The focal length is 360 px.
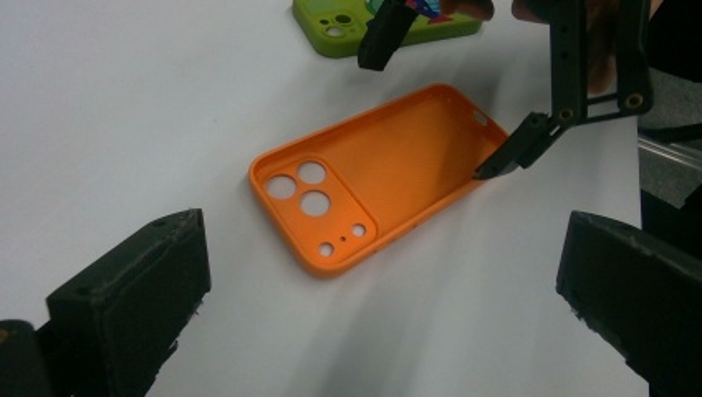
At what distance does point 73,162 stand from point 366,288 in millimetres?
168

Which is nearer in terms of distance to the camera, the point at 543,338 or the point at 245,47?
the point at 543,338

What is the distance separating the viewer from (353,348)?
157mm

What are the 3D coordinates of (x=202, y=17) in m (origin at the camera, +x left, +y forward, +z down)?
(0.112, 0.270, -0.138)

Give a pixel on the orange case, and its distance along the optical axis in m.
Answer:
(373,177), 0.206 m

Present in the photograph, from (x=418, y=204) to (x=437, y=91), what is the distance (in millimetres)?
94

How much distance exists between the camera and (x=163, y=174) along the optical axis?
193 millimetres

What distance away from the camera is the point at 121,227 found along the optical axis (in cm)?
17.4

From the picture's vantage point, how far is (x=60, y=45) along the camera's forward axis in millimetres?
236

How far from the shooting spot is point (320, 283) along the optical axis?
0.17 m

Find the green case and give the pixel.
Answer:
(365, 25)

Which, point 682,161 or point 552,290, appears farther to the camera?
point 682,161

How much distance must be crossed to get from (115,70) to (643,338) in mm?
286

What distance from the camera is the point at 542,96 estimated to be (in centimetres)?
26.8

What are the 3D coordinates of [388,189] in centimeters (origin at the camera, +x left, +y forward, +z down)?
(-2.1, 20.3, -0.5)

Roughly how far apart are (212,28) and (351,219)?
0.19 m

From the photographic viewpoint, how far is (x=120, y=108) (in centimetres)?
21.4

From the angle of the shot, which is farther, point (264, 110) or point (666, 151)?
point (666, 151)

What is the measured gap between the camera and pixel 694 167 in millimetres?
1477
